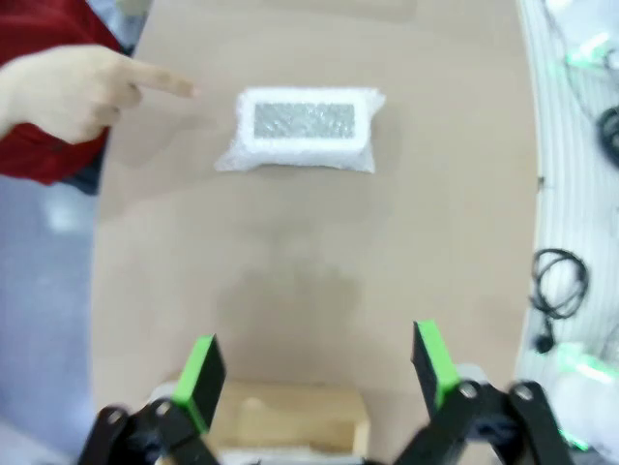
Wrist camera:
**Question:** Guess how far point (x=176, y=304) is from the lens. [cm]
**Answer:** roughly 41.5cm

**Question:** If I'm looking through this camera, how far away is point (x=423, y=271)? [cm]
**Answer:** roughly 41.5cm

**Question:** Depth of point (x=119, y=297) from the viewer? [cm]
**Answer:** roughly 41.5cm

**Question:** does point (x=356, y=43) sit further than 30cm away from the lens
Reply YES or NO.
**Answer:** YES

